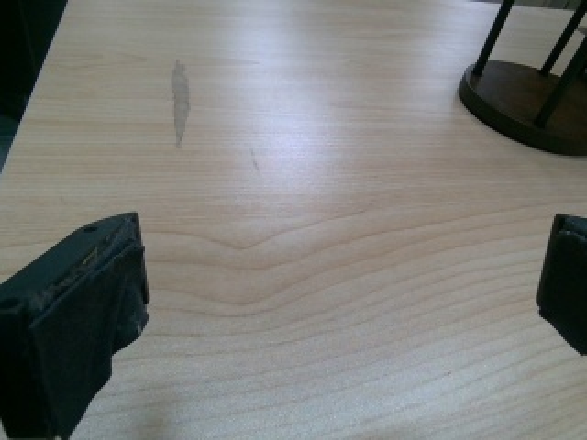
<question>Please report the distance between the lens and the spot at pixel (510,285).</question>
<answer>I'd say 6.3 inches.</answer>
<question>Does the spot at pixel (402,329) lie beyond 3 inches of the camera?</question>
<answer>yes</answer>
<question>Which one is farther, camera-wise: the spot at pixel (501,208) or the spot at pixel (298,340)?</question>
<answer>The spot at pixel (501,208) is the more distant one.</answer>
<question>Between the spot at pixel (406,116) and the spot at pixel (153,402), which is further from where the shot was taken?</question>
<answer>The spot at pixel (406,116) is deeper.</answer>
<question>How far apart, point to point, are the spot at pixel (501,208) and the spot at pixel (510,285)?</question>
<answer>It's about 2.0 inches.</answer>
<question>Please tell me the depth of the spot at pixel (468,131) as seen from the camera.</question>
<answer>Close to 9.7 inches.</answer>
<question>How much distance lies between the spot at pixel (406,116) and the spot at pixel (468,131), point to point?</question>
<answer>Straight line: 1.6 inches.</answer>
